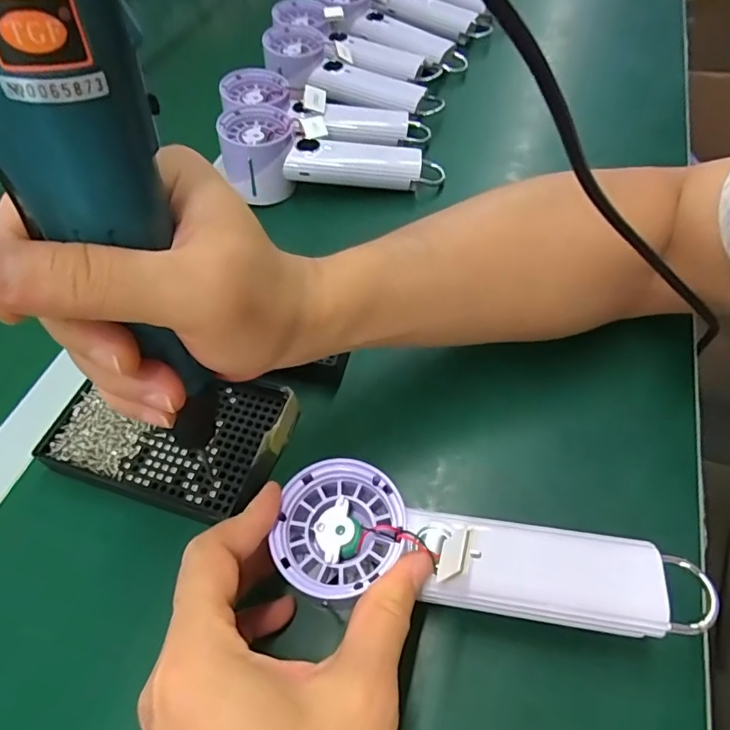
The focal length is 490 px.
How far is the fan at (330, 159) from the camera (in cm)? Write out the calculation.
Opposite edges: (216, 166), (442, 168)
True span ≈ 19.9 cm
Span in the image = √((442 − 216)² + (168 − 166)²) = 226 px
Distance = focal length × true span / span in the image = 490 × 19.9 / 226 = 43.1 cm
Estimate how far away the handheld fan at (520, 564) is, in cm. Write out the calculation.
Opposite edges: (280, 510), (710, 629)
True span ≈ 20.0 cm
Span in the image = √((710 − 280)² + (629 − 510)²) = 446 px
Distance = focal length × true span / span in the image = 490 × 20.0 / 446 = 22.0 cm
